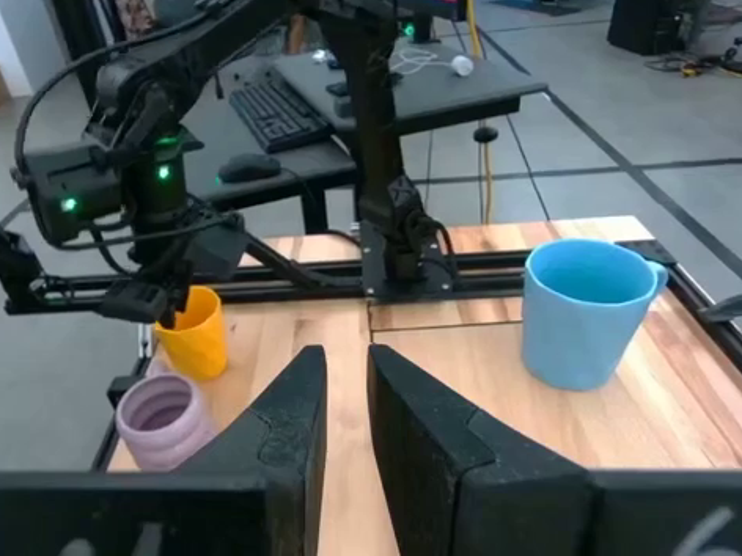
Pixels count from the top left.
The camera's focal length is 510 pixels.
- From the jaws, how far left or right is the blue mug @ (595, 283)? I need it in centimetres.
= 22.4 to the right
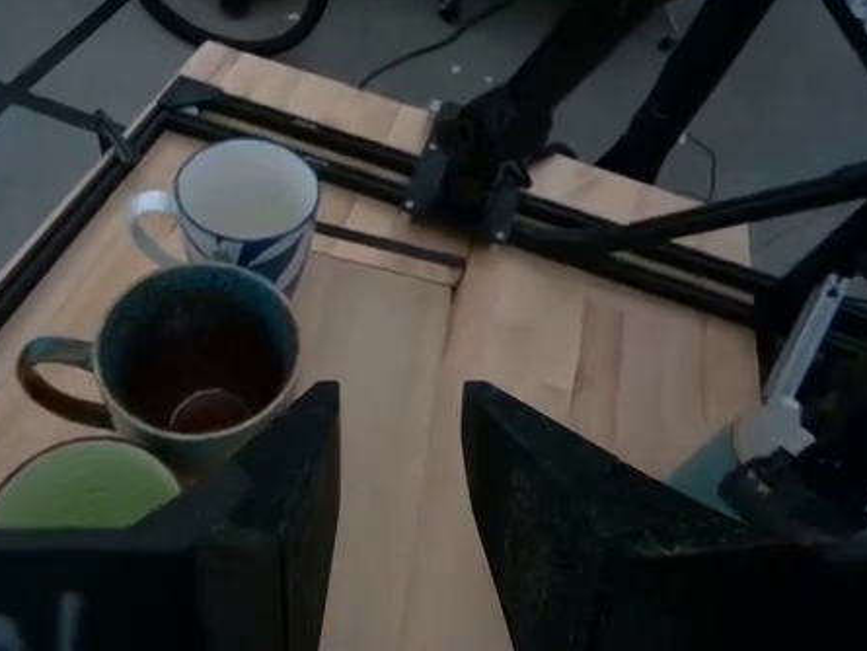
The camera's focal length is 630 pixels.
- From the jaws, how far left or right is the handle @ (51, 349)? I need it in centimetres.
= 15.5 to the left
